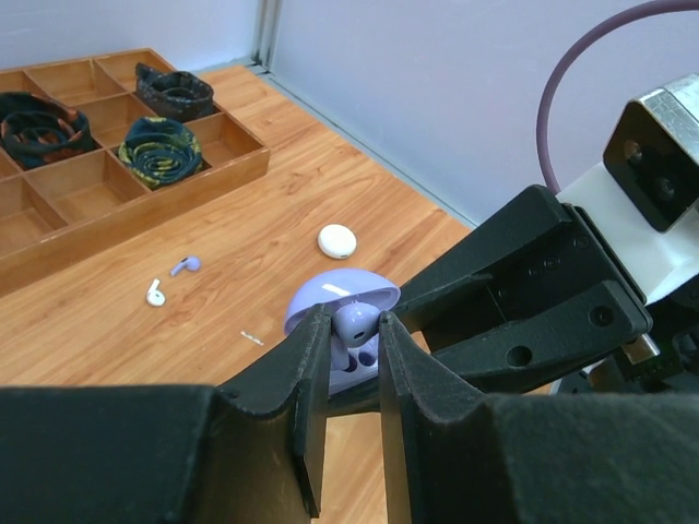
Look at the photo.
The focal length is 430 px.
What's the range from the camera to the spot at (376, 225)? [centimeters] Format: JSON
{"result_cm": 60.5}

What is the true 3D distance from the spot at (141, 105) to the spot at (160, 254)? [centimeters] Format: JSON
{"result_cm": 21.6}

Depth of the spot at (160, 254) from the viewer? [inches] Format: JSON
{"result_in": 18.3}

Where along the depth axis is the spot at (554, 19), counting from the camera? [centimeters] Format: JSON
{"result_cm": 54.3}

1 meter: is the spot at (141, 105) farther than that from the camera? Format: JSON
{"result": false}

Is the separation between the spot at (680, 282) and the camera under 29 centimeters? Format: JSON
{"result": true}

